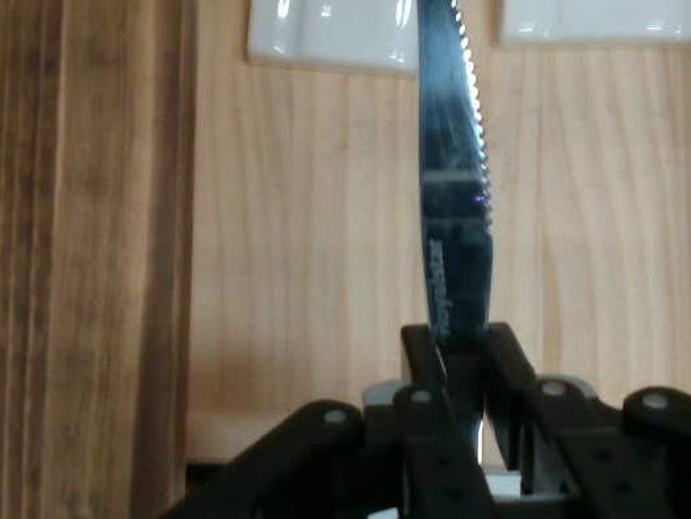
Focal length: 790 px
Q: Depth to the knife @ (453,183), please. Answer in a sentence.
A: From the viewpoint of this photo, the knife @ (453,183) is 7.0 inches away.
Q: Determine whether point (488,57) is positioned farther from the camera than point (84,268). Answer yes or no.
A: yes
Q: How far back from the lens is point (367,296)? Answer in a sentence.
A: From the viewpoint of this photo, point (367,296) is 15.5 inches away.
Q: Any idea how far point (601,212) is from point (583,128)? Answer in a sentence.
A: Between point (601,212) and point (583,128), the distance is 1.6 inches.
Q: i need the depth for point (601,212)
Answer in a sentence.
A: Point (601,212) is at a depth of 15.2 inches.
